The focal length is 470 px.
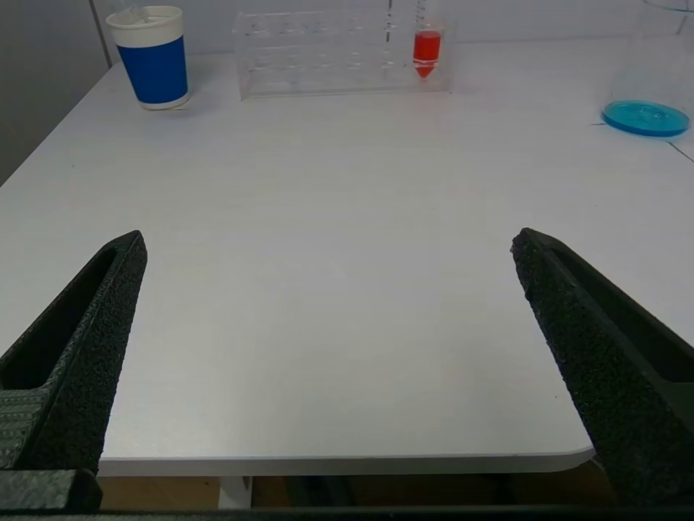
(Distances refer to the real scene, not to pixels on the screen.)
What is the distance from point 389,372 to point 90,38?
0.71 m

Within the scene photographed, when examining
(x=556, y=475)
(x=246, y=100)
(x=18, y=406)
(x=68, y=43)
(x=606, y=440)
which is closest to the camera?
(x=18, y=406)

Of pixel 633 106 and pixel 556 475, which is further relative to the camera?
pixel 633 106

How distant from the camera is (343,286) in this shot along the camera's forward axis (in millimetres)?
300

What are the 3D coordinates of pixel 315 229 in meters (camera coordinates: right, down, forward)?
(-0.024, -0.023, 0.345)

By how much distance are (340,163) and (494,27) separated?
0.41 m

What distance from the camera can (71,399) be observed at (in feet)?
0.24

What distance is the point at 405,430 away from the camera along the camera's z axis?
227mm

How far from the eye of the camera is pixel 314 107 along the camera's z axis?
50.7cm

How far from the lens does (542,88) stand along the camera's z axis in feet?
1.79

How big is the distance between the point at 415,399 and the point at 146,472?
0.14 metres

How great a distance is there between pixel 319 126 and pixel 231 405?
12.58 inches

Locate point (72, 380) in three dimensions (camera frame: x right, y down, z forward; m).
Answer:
(-0.047, 0.020, 0.074)

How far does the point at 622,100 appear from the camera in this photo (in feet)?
1.55

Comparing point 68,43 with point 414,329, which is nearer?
point 414,329

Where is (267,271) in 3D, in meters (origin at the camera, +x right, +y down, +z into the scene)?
(-0.054, 0.007, 0.309)

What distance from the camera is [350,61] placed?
0.55 m

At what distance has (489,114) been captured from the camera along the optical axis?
0.49 metres

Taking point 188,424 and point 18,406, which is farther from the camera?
point 188,424

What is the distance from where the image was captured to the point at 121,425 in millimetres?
221

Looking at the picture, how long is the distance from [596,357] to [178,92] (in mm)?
522

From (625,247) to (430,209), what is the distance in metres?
0.13

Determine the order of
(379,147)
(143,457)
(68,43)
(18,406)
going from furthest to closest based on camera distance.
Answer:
(68,43) > (379,147) > (143,457) > (18,406)
